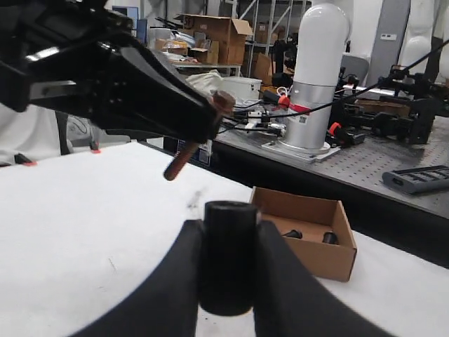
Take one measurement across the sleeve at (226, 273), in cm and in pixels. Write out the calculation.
Actual size ≈ 3.6 cm
Endpoints: (224, 316), (231, 201)
Apparent size = √((231 - 224)² + (316 - 201)²) = 115 px
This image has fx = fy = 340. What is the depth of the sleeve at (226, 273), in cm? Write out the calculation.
Distance from the camera = focal length · actual size / apparent size = 340 · 3.6 / 115 = 10.6 cm
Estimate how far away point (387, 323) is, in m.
0.395
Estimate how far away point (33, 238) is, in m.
0.456
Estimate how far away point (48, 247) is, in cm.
44.3
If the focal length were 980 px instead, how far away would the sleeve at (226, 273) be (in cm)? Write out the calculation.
Distance from the camera = focal length · actual size / apparent size = 980 · 3.6 / 115 = 30.7 cm
